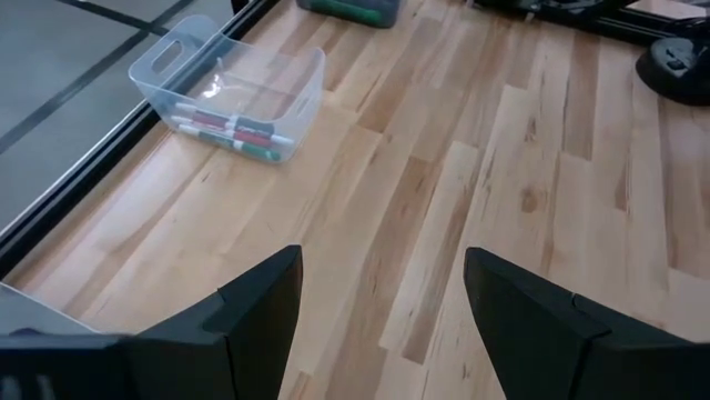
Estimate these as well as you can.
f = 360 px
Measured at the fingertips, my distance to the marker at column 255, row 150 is 36.5 cm.
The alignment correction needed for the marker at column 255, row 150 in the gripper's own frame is 13.5 cm left and 3.3 cm down.
